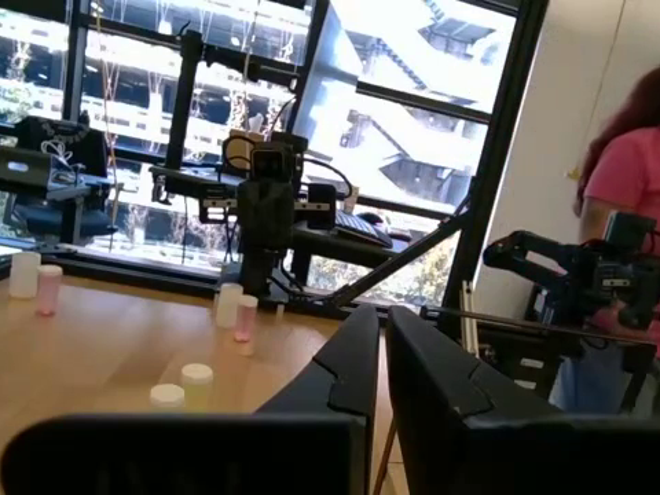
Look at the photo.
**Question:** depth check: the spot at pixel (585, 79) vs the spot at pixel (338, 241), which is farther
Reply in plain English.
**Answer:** Farther: the spot at pixel (585, 79)

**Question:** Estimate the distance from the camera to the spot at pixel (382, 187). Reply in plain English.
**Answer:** That's 2.25 m.

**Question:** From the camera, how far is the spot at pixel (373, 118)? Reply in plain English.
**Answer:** 2.19 m or so.

